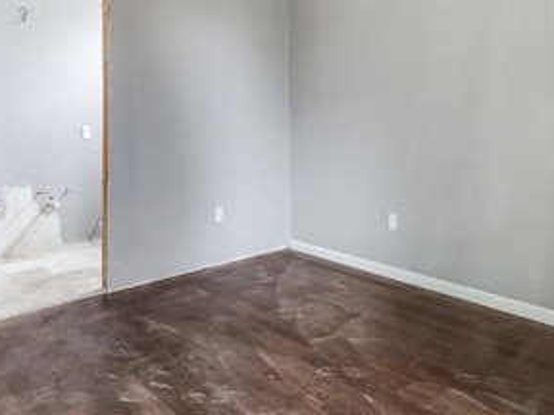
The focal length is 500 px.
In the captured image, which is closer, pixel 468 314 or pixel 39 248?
pixel 468 314

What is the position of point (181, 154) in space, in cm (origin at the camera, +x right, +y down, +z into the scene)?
(-73, -43, 376)

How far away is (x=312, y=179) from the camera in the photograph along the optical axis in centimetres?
433

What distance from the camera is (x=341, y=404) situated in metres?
2.30

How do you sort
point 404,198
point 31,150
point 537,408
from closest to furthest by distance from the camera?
1. point 537,408
2. point 404,198
3. point 31,150

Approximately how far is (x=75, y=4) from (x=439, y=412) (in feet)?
14.9

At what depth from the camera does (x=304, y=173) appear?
439 cm

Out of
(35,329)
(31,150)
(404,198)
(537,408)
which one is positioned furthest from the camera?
(31,150)

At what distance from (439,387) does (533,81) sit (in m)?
1.80

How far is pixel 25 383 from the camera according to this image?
2.44 meters

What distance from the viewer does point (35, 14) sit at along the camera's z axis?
4.46 m

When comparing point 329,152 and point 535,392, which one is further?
point 329,152

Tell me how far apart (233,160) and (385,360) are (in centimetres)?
205

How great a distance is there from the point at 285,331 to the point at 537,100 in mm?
1996

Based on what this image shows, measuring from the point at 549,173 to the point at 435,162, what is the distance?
72 cm

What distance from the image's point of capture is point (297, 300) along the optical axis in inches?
135

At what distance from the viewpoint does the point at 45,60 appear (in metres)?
4.60

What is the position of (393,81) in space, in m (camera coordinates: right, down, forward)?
(0.86, -0.95, 3.60)

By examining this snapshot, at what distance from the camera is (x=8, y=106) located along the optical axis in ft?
14.8

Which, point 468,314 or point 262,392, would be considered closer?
point 262,392

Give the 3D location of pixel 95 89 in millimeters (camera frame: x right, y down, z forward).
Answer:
(-1761, -1167, 4649)

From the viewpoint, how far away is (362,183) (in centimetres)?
394

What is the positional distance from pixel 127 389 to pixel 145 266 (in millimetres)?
1388
